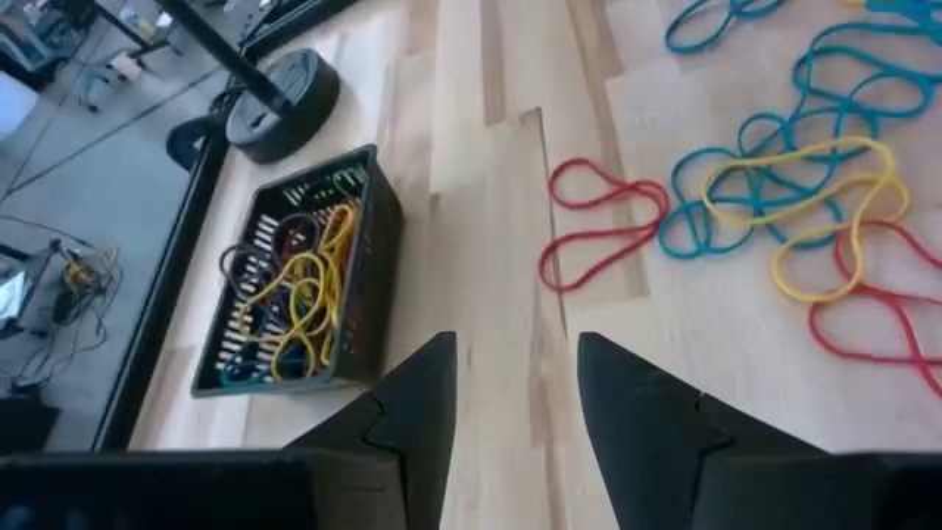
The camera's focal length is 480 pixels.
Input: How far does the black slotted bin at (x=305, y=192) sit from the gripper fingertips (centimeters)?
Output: 27.3
